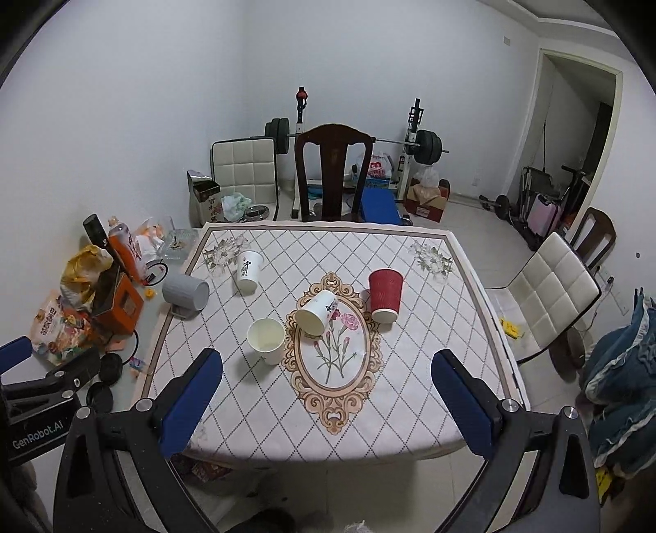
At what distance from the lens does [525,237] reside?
2150mm

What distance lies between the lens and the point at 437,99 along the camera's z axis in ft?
5.764

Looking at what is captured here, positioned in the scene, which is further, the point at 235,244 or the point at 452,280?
the point at 235,244

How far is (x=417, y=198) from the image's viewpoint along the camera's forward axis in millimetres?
2114

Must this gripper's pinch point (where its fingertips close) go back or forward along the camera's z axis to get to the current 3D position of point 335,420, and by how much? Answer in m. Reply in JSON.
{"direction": "forward", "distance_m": 0.286}

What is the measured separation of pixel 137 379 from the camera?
1.380 feet

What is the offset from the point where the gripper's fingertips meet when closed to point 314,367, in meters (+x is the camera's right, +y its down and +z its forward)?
(-0.025, 0.143, 0.363)

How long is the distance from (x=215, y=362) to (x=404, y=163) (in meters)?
2.381

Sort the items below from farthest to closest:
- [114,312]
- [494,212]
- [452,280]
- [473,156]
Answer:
1. [494,212]
2. [473,156]
3. [452,280]
4. [114,312]

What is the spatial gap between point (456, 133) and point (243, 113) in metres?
2.032

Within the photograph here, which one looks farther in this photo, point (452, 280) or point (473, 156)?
point (473, 156)

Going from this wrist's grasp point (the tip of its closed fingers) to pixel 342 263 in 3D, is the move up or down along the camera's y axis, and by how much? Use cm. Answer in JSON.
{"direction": "up", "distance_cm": 7.9}

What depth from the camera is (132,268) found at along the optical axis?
571 millimetres

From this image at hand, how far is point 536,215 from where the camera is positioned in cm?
197.6

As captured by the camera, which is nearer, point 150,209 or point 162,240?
point 162,240

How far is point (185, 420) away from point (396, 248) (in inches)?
29.65

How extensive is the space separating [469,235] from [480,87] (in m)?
1.564

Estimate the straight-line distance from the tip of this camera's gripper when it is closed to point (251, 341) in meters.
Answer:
0.352

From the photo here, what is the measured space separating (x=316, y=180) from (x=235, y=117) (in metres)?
1.127

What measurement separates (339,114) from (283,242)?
180.4 cm

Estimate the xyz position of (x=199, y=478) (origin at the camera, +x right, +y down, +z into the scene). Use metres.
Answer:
(-0.367, 0.577, 0.487)

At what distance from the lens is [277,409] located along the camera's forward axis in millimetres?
426

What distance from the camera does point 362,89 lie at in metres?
1.746

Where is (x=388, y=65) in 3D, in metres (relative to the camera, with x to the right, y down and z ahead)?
(0.537, -1.841, 1.553)

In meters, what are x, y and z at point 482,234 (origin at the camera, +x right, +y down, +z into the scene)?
(1.539, -0.433, 2.128)

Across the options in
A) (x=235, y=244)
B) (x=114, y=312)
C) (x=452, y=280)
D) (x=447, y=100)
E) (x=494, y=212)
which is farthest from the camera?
(x=494, y=212)

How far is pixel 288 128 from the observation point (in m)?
1.808
